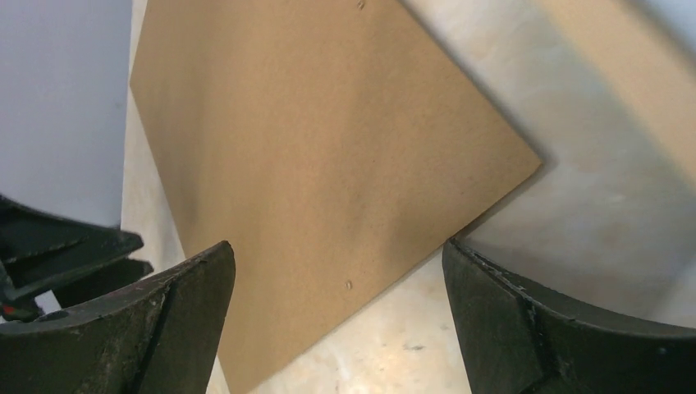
The horizontal offset in the image from the tool tip to the brown backing board seen at x=336, y=151 is 0.2 centimeters to the left.
Counting only the direction the gripper points, the brown backing board seen at x=336, y=151 is ahead of the jaw tips by 6.6 centimeters.
